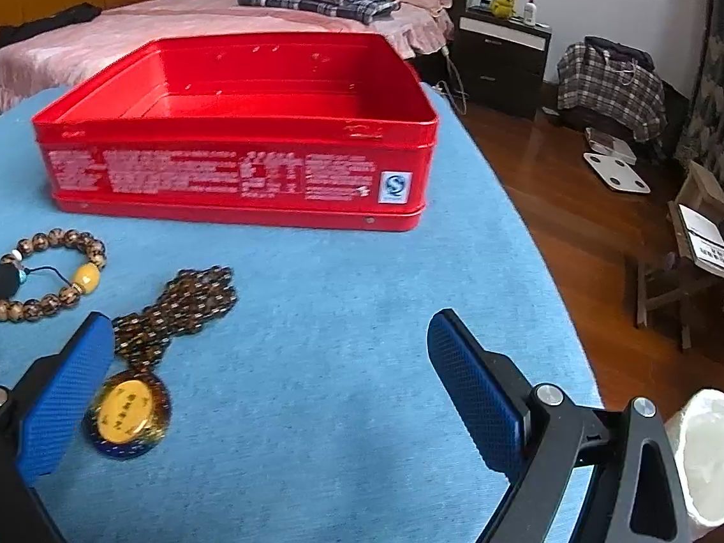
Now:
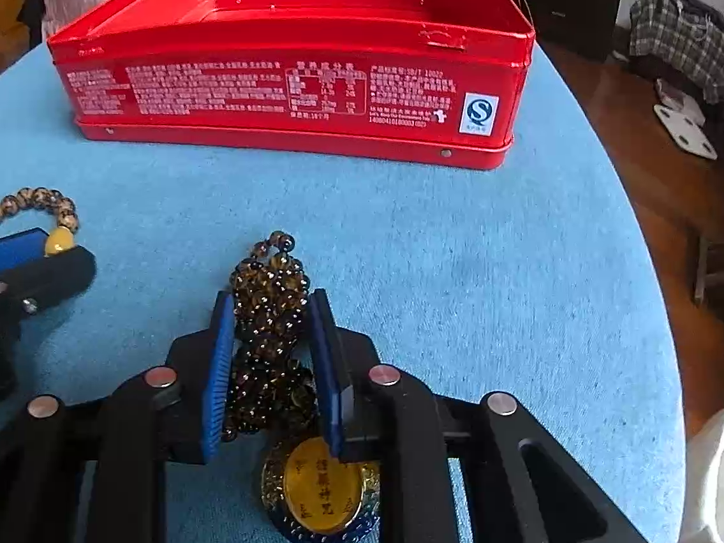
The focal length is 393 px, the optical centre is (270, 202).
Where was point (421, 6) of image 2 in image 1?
[350, 90]
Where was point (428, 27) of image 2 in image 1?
[351, 122]
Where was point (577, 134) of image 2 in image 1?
[486, 194]
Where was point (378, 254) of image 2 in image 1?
[317, 301]
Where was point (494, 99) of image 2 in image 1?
[407, 175]
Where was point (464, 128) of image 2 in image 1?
[382, 199]
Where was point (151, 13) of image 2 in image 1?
[114, 97]
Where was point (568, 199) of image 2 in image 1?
[475, 247]
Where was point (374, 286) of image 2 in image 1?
[315, 325]
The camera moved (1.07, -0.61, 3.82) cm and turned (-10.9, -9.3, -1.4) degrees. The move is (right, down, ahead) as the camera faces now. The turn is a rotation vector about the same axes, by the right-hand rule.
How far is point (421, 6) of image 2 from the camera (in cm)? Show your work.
In image 1: (350, 90)
Lens distortion: too large to triangulate
Depth by eye ≈ 30.5 cm
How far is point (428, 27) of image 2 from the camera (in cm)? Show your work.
In image 1: (351, 122)
Lens distortion: too large to triangulate
Depth by eye ≈ 12.4 cm
